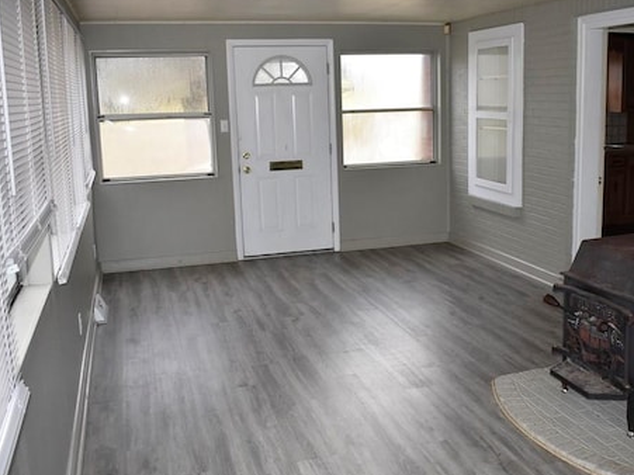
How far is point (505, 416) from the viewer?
3.57 m

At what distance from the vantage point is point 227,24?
6.78 meters

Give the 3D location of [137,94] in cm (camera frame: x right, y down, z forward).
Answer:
(-166, -132, 676)

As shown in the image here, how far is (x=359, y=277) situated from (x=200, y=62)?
2537 mm

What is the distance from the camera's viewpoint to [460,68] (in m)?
7.11

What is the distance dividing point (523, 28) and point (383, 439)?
391cm

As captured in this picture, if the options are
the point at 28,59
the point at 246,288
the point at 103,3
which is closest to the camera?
the point at 28,59

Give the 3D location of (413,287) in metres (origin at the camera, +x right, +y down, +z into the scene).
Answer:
(0.82, 0.42, 6.02)

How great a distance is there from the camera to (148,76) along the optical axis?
22.2 feet

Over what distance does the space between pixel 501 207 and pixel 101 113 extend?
3739 mm

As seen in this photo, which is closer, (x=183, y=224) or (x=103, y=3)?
(x=103, y=3)

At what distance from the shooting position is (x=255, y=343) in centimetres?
482

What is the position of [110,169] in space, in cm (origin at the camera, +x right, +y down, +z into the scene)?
(-192, -64, 683)

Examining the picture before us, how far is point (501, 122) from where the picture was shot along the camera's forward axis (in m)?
6.37

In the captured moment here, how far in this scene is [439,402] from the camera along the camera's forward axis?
12.4 ft

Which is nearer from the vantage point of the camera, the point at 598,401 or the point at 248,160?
the point at 598,401

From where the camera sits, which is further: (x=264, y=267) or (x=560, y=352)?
(x=264, y=267)

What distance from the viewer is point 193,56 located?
6.83 m

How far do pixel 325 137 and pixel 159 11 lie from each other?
2098 mm

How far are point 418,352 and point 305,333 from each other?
0.85 metres

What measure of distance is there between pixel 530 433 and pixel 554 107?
3069 millimetres

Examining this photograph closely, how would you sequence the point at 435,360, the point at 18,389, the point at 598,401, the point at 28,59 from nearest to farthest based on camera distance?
the point at 18,389
the point at 28,59
the point at 598,401
the point at 435,360

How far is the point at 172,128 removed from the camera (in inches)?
272
